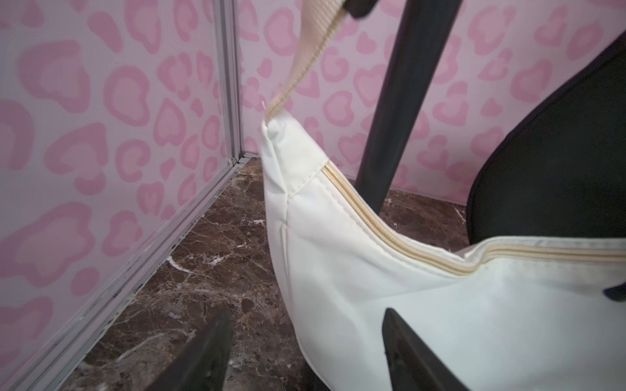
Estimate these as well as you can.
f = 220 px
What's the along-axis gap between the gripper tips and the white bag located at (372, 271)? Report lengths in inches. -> Still 1.0 in.
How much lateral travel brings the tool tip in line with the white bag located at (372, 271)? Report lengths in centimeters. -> Looks like 3.6 cm to the right.
